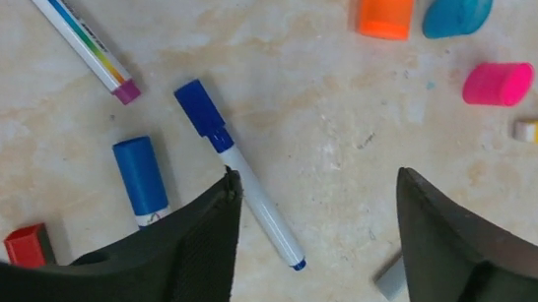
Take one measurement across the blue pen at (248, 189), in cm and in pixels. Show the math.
Real size ≈ 10.4 cm
Opposite edges: (185, 85), (298, 270)
Apparent size = √((298 − 185)² + (270 − 85)²) = 217 px
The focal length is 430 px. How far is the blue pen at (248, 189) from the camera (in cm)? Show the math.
Depth = focal length × real size ÷ apparent size = 430 × 10.4 ÷ 217 = 20.6 cm
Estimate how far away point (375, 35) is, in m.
0.21
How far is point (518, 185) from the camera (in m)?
0.26
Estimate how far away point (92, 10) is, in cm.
17.5
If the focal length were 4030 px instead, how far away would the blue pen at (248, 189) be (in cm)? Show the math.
Depth = focal length × real size ÷ apparent size = 4030 × 10.4 ÷ 217 = 193.1 cm
